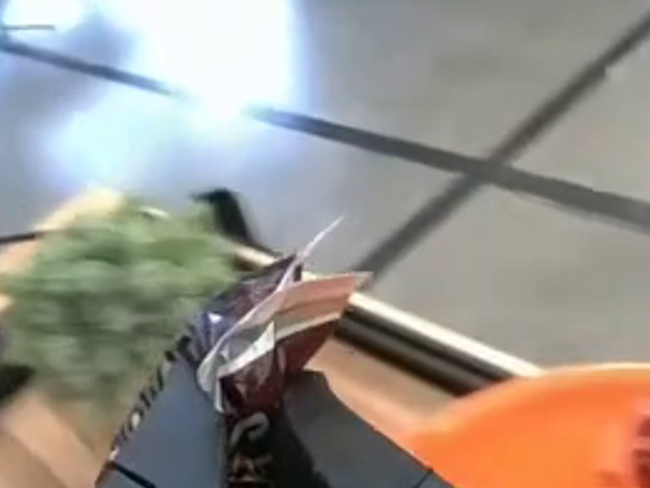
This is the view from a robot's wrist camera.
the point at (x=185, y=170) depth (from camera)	8 feet
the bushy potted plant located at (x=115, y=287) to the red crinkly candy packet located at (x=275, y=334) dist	1 foot
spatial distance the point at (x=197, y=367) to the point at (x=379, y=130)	8 feet
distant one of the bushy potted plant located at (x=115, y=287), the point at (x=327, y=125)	the point at (x=327, y=125)
